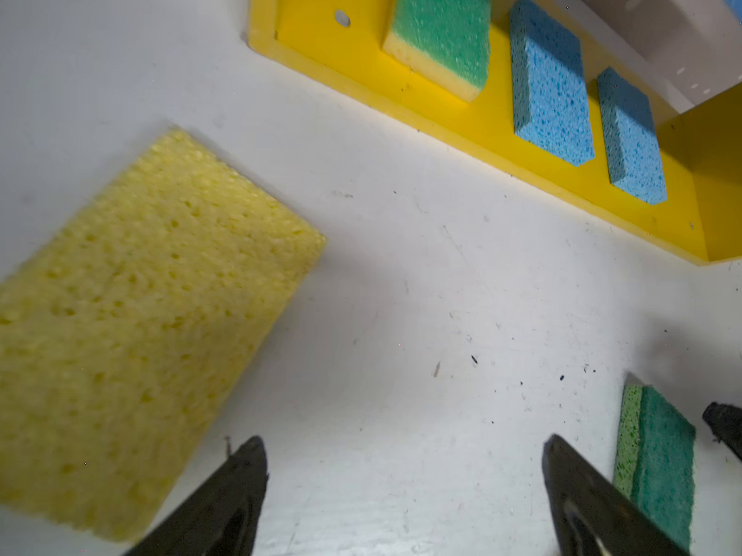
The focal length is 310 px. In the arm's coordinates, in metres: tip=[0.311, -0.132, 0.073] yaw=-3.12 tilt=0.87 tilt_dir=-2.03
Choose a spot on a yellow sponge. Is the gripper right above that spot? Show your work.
Yellow sponge: pixel (128, 327)
Going straight down, the gripper lands at: (334, 421)
Error right in the picture ≈ -0.079 m
Error up in the picture ≈ 0.037 m
Picture right, in the arm's axes = (cos(yaw), sin(yaw)) = (cos(-3.12), sin(-3.12)) = (-1.000, -0.022)
Picture up, in the arm's axes = (-sin(yaw), cos(yaw)) = (0.022, -1.000)
Move = error right * picture right + error up * picture up = -0.079 * (-1.000, -0.022) + 0.037 * (0.022, -1.000) = (0.080, -0.035) m
Goal = tip + move = (0.311, -0.132) + (0.080, -0.035) = (0.391, -0.167) m
Distance to move = sqrt(0.080^2 + (-0.035)^2) = 0.087 m
Lined up (within 0.02 m)? 0.087 >= 0.02, so no
